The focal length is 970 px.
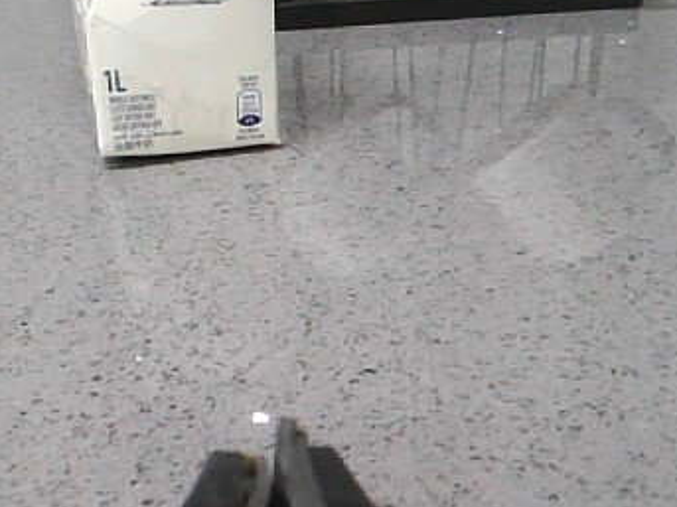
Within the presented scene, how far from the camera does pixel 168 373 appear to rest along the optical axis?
258 mm

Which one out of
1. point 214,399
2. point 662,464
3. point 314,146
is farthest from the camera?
point 314,146

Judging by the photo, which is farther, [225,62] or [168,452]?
[225,62]

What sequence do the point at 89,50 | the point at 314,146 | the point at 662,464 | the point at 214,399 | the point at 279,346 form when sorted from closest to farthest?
1. the point at 662,464
2. the point at 214,399
3. the point at 279,346
4. the point at 89,50
5. the point at 314,146

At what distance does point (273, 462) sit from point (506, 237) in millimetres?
228

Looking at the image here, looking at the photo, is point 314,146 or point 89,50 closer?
point 89,50

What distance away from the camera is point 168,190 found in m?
0.368

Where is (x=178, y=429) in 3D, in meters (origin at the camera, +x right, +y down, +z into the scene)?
(-0.039, 0.043, 0.236)

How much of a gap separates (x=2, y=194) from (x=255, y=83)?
0.352 feet

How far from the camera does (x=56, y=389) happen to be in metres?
0.251

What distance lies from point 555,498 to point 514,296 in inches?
3.50

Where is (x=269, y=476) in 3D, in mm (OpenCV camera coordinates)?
(-7, 24, 104)

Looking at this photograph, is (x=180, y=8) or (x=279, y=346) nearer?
(x=279, y=346)

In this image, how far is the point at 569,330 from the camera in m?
0.274

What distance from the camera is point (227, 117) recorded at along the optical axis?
1.278ft

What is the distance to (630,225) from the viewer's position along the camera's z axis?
1.097 feet

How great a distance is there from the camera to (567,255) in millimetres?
316

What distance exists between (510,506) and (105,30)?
0.786 ft

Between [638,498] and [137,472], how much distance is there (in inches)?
4.37

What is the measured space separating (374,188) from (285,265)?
0.069m

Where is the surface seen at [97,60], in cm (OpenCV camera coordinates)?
(-9.1, -7.3, 36.6)

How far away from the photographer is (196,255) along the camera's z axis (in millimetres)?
320

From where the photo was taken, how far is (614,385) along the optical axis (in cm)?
25.1
